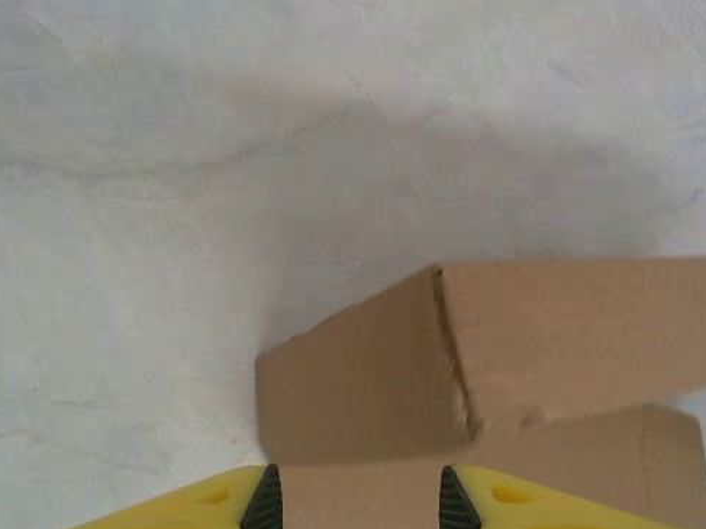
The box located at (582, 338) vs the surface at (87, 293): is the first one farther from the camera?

no

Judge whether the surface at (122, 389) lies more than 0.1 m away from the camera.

yes

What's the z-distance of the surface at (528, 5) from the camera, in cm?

Depth: 44.6 cm.

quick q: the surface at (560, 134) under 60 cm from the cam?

yes

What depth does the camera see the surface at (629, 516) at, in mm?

About 69 mm.

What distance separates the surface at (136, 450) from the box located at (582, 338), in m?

About 0.195 m, straight-line.

